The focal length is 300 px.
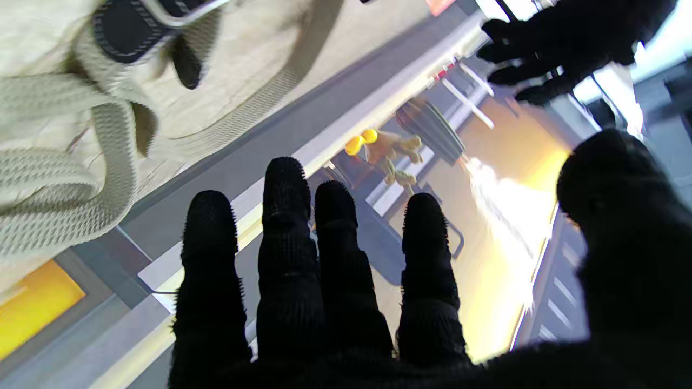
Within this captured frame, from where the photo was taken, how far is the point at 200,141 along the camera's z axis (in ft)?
1.330

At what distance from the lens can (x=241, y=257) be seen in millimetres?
452

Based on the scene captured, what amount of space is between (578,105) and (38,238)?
1393 mm

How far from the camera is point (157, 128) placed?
9.22 inches

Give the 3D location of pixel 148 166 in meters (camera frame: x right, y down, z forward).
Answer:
(-0.241, -0.034, 0.359)

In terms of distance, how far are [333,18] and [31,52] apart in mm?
271

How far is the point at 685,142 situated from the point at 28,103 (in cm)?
410.5

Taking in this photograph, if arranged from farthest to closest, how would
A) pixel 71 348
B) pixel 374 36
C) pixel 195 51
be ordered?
pixel 374 36, pixel 71 348, pixel 195 51

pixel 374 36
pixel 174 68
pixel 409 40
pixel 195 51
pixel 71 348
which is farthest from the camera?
pixel 409 40

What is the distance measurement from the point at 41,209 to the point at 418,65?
0.810 metres

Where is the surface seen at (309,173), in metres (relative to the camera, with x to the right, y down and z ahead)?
(-0.066, -0.039, 0.543)

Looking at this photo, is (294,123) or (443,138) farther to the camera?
(443,138)

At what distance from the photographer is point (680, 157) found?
8.487 ft

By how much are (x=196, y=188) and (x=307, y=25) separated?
293 mm

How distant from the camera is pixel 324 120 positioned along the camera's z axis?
606 mm

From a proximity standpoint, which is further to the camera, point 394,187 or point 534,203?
point 534,203

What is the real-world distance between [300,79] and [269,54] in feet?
0.252

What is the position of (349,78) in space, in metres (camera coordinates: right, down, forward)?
(0.009, -0.267, 0.680)

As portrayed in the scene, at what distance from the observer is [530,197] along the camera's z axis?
78.0 cm

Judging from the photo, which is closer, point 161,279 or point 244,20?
point 244,20

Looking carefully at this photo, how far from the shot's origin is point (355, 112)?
2.110 feet

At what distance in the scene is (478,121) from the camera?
0.806m

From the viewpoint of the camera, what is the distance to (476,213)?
26.75 inches
